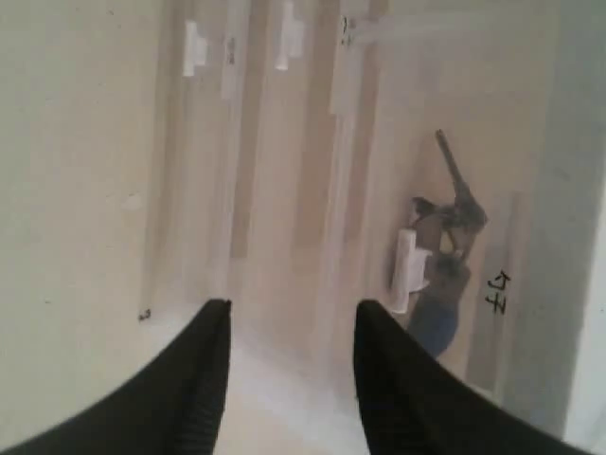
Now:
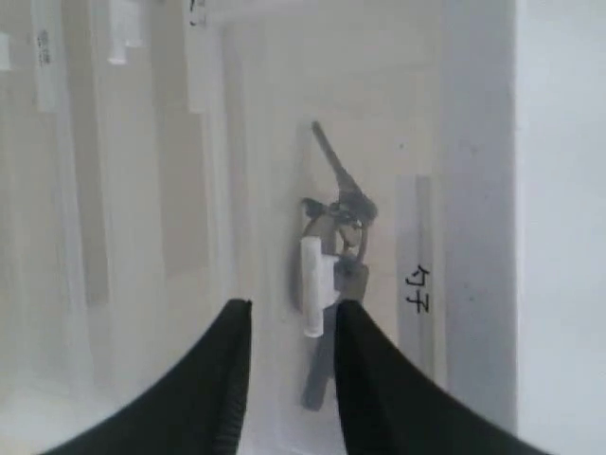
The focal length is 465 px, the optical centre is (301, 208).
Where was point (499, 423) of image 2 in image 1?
[549, 422]
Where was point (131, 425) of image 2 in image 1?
on the gripper
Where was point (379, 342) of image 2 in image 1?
on the gripper
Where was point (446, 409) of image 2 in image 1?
on the gripper
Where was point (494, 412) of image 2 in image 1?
[546, 412]
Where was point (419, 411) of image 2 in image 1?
on the gripper
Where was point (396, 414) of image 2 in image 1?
on the gripper
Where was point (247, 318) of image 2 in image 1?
on the gripper
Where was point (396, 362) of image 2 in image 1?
on the gripper
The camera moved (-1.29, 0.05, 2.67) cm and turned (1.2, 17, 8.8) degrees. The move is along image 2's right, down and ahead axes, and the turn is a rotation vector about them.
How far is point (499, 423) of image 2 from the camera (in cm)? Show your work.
Match in image 1: (549, 422)
Lens distortion: small
Corrected for the turn = (549, 422) rotated by (-1.2, -17, -8.8) degrees = (420, 383)
Shift in x = 420 − 499 = -79 px
Pixels from centre = 420 − 301 = 119 px
Depth = (focal length × move right − pixels from centre × move ahead) ÷ shift = (465 × (-1.29) − 119 × 2.67) ÷ (-79) = (-599.85 − 317.73) ÷ (-79) = -917.58 ÷ (-79) = 11.6 cm
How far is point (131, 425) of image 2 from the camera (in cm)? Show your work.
Match in image 1: it moves with the camera, so can't triangulate
Depth by eye ≈ 6.5 cm
